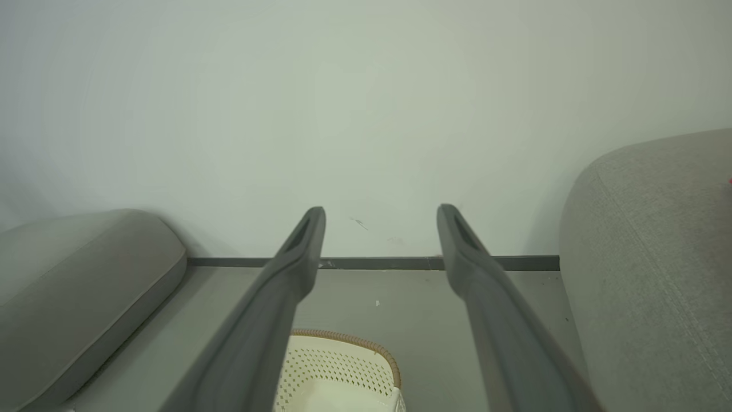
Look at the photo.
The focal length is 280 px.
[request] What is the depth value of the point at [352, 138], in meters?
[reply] 0.581
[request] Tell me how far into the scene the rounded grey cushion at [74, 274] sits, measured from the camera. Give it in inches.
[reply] 29.2
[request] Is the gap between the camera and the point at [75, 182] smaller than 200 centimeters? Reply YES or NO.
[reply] YES
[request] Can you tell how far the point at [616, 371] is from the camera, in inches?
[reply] 10.2
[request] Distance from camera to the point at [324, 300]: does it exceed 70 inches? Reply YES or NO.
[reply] NO
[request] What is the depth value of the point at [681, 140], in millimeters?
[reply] 330
